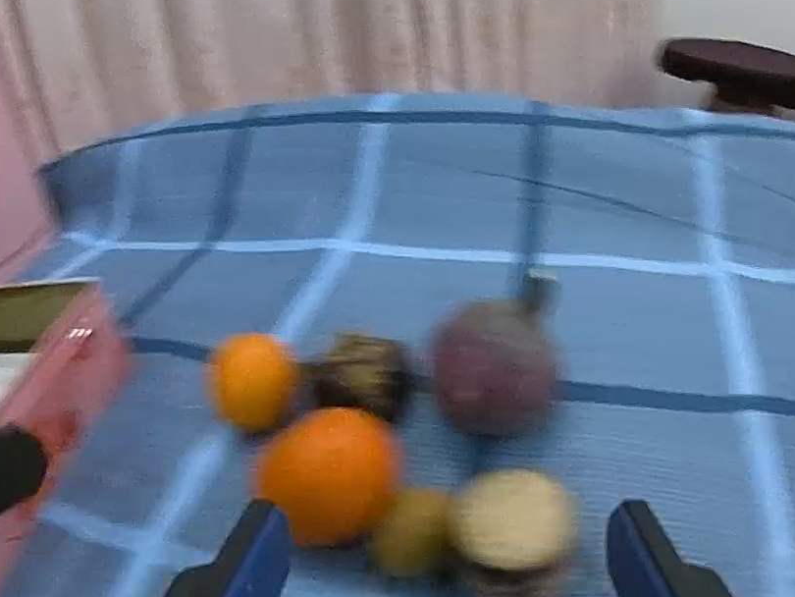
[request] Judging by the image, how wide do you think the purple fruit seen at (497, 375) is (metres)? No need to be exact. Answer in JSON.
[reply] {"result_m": 0.04}
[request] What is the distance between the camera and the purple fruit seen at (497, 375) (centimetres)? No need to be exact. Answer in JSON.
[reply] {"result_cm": 20}
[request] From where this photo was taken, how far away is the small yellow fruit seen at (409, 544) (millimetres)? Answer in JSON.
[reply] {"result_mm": 169}
